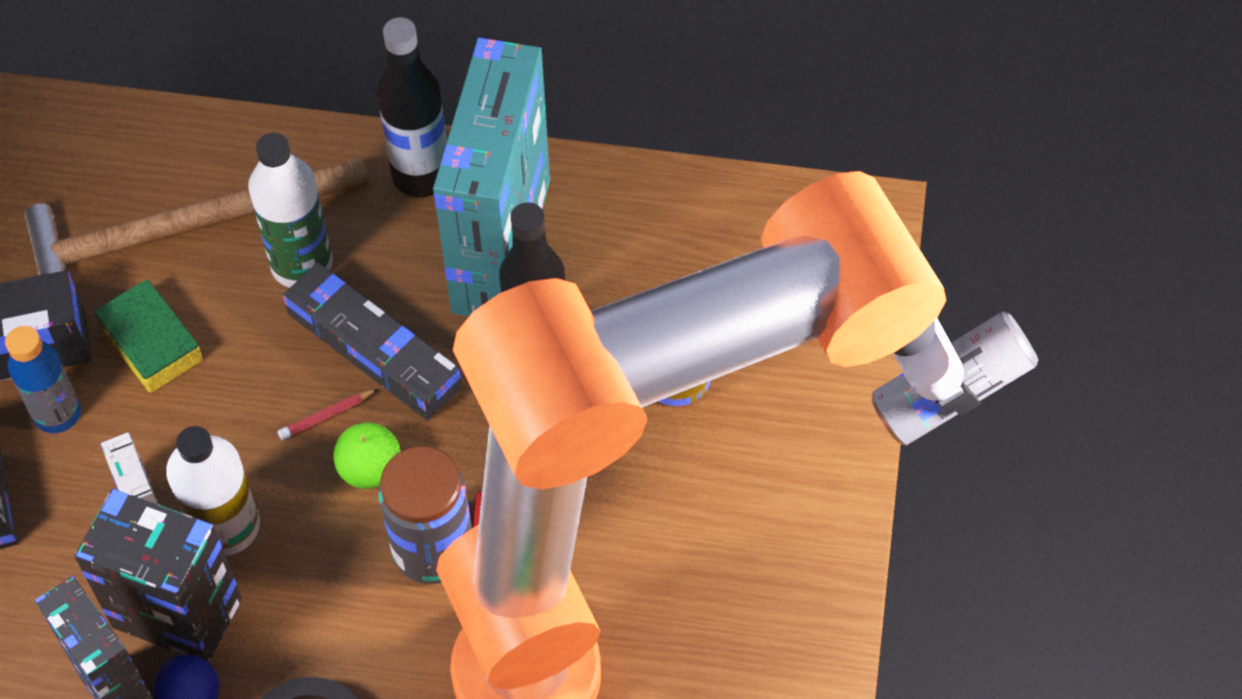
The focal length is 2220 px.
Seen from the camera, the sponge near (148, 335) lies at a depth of 2.1 metres.
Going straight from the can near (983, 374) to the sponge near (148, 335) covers 0.8 metres.
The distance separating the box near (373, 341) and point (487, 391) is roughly 0.6 metres.
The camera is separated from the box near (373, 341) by 2.1 metres.
